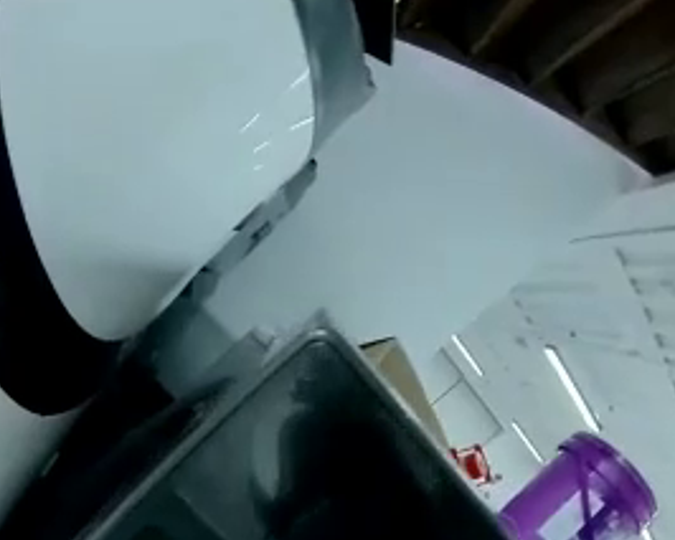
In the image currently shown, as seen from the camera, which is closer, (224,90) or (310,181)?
(224,90)

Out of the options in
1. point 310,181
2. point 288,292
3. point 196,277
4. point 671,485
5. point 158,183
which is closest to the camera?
point 158,183

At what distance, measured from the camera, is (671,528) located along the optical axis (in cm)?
305.0

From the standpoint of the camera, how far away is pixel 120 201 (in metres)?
0.30

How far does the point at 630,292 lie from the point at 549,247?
1.34 m

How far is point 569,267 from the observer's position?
9.557ft

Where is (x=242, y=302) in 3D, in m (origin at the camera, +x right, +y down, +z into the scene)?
(-0.368, 0.117, 1.508)

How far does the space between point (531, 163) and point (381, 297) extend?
2.944 feet

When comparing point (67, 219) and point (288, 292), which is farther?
point (288, 292)

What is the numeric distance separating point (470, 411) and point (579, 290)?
164.99 inches

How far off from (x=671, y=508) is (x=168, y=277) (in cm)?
547.4

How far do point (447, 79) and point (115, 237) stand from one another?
1.65 m

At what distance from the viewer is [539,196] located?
1632 mm

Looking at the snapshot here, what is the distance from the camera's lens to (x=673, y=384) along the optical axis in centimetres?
231.7

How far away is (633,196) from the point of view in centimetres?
169.6

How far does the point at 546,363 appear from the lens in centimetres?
378.4

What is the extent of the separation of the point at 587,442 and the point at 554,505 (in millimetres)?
98

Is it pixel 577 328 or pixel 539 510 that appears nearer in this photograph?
pixel 539 510

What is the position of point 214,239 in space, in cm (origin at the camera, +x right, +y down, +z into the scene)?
(-12.9, -3.5, 41.9)

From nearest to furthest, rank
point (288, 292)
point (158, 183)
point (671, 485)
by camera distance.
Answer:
point (158, 183), point (288, 292), point (671, 485)

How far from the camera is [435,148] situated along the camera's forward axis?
63.01 inches

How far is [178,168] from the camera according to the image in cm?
32.0

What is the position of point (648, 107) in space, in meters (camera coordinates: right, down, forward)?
(1.259, -0.804, 1.397)
